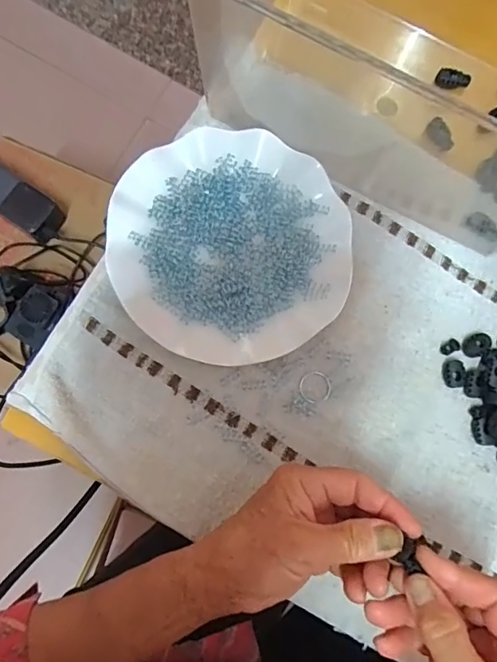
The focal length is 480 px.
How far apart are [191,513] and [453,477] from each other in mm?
204

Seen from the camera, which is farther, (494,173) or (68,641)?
(494,173)

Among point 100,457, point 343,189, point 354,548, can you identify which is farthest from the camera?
point 343,189

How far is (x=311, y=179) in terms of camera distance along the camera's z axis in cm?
38.1

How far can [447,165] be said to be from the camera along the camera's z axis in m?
0.418

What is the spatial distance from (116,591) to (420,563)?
0.190 metres

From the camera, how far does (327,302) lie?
0.366 metres

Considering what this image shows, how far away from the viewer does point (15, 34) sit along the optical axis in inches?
44.29

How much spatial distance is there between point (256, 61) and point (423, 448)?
35.2cm

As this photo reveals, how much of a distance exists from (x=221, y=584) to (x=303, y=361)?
0.168 metres

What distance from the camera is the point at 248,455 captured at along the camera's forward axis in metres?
0.361

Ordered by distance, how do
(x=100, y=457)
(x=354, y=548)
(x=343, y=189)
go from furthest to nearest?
(x=343, y=189), (x=100, y=457), (x=354, y=548)

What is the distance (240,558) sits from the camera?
0.911ft

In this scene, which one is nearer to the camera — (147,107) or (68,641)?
(68,641)

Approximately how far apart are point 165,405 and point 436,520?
225mm

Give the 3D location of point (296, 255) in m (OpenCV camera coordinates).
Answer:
(0.038, -0.060, 0.379)

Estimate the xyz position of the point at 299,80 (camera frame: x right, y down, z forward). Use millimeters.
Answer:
(44, -219, 417)

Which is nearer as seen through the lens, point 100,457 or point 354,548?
point 354,548

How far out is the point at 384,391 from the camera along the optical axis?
379 millimetres

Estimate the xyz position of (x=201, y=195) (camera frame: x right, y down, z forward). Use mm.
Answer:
(-37, -108, 381)

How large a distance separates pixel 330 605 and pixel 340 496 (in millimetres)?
107

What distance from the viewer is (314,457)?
36.7 centimetres

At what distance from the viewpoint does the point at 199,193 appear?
380mm
